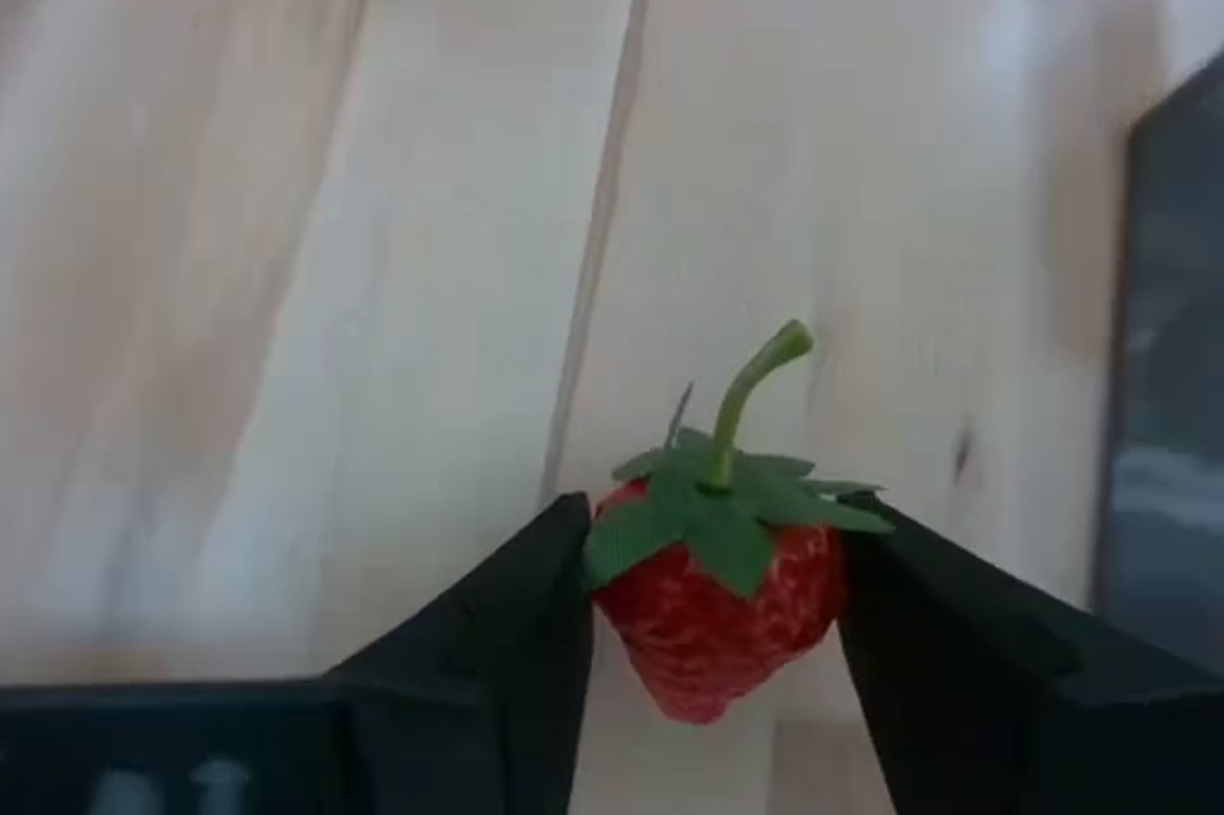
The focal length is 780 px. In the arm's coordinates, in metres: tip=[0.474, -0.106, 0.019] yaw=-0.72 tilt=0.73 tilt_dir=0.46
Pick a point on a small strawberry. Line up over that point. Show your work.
Small strawberry: at (712, 556)
Where the gripper would land: (710, 527)
Offset right in the image ~ -0.008 m
Offset up in the image ~ -0.007 m
Image right, in the arm's axes = (cos(yaw), sin(yaw)) = (cos(-0.72), sin(-0.72)) = (0.752, -0.659)
Image up, in the arm's axes = (-sin(yaw), cos(yaw)) = (0.659, 0.752)
Move = offset right * image right + offset up * image up = -0.008 * (0.752, -0.659) + (-0.007) * (0.659, 0.752) = (-0.011, 0.000) m
Goal = tip + move = (0.474, -0.106) + (-0.011, 0.000) = (0.463, -0.106) m
Length of the move = sqrt((-0.011)**2 + 0.000**2) = 0.011 m
Lined up to begin with (within 0.02 m)? 0.011 < 0.02, so yes
